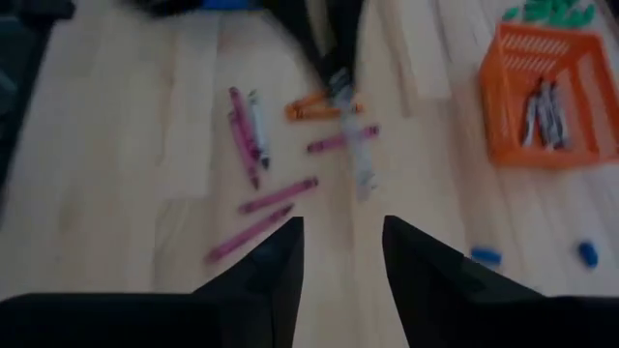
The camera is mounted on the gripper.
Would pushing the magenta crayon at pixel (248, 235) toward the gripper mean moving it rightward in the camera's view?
yes
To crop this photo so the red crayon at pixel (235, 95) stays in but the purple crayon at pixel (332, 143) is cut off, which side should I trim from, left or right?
right
